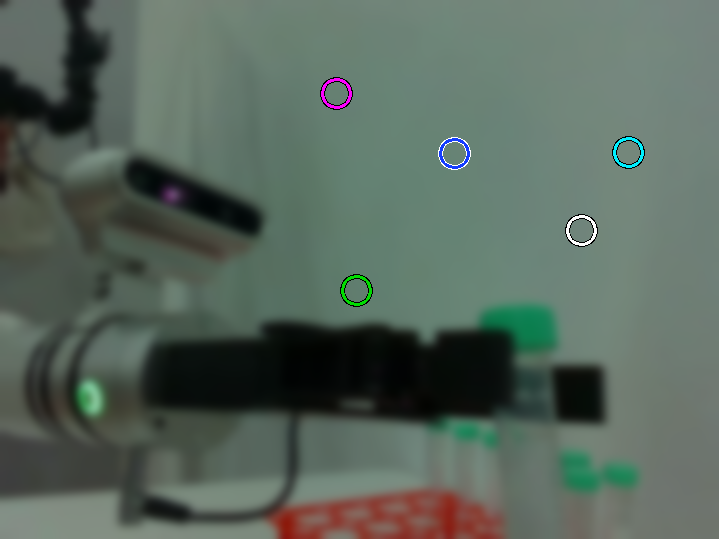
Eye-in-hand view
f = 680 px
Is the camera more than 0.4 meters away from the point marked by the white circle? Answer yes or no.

Yes.

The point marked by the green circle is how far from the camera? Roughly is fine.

0.83 meters.

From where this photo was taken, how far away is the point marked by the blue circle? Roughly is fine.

0.72 meters.

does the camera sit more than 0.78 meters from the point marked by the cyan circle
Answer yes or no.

No.

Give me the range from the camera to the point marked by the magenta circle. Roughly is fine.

0.88 meters.

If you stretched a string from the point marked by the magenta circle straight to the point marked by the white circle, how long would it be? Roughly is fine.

0.41 meters.

